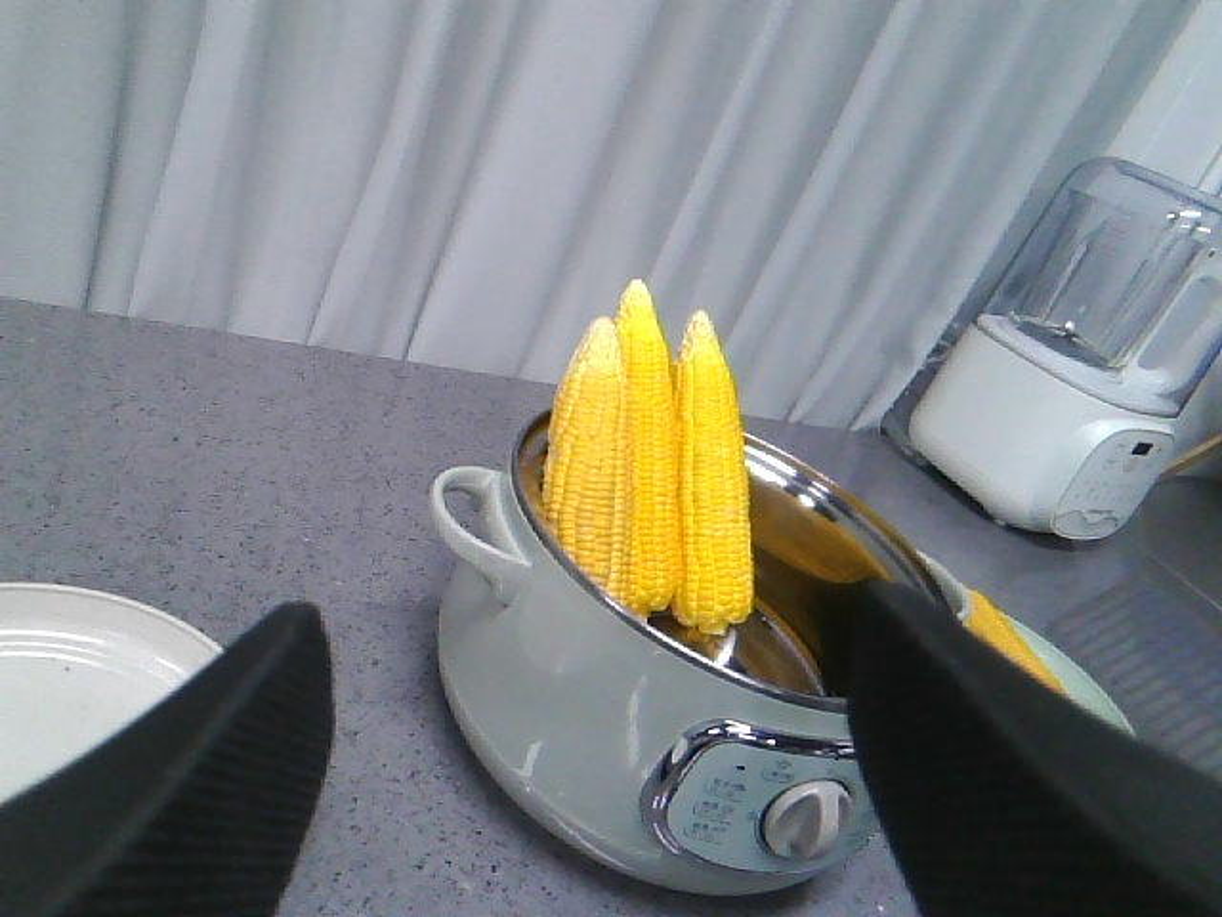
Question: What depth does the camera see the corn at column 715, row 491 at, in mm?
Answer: Close to 508 mm.

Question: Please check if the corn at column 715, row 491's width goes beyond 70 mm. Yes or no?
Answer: no

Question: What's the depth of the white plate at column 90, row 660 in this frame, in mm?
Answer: 415 mm or so.

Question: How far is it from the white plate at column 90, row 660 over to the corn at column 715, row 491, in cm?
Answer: I'd say 30.8 cm.

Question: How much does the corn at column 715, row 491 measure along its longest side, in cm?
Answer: Best guess, 17.6 cm.

